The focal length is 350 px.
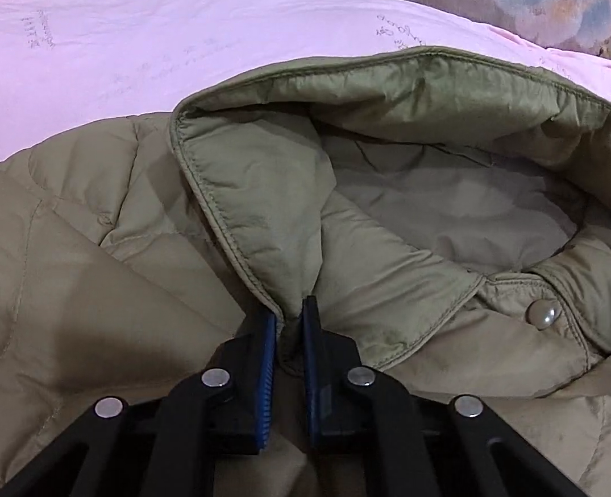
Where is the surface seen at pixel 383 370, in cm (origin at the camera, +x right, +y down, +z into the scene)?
(2.3, 3.7, 9.9)

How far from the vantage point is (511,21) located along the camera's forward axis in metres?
0.30

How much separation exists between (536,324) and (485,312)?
0.03 m

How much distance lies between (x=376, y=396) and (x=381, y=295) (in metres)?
0.05

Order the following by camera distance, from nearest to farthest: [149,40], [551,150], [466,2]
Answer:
[551,150], [149,40], [466,2]

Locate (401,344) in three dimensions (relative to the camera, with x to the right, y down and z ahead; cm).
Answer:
(3.0, 3.0, 10.2)

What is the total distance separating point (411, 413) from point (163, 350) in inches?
2.77

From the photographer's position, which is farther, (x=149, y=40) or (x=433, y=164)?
(x=149, y=40)

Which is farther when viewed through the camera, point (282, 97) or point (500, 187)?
point (500, 187)

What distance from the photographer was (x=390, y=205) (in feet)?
0.52

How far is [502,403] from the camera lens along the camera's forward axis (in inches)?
3.67

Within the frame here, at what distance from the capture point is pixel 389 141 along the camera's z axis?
6.47 inches

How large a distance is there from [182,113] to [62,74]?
18.0 cm

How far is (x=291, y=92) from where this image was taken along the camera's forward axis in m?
0.11

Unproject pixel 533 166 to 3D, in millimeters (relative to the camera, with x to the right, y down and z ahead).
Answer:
(136, -45, 171)

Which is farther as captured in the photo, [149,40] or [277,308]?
[149,40]

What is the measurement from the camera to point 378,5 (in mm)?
265

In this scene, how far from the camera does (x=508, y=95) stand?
0.366 feet

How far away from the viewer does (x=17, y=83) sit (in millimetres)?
175

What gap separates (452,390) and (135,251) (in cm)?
11.5

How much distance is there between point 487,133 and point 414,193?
0.05m

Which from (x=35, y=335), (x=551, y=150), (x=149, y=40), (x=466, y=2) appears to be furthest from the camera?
(x=466, y=2)

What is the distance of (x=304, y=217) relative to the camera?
4.77 inches
